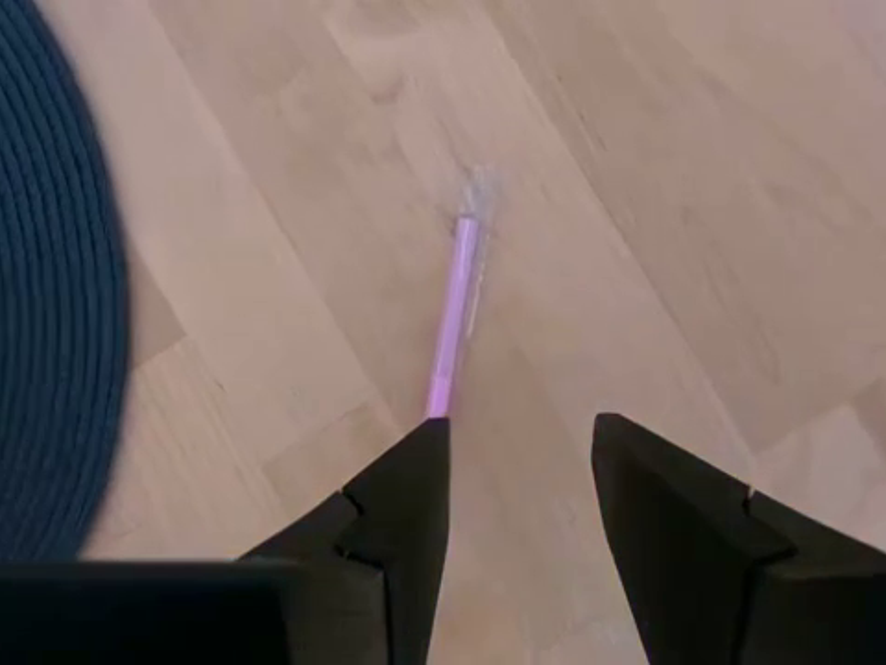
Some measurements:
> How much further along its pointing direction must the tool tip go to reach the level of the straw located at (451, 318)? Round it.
0.08m
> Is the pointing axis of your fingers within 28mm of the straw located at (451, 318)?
yes
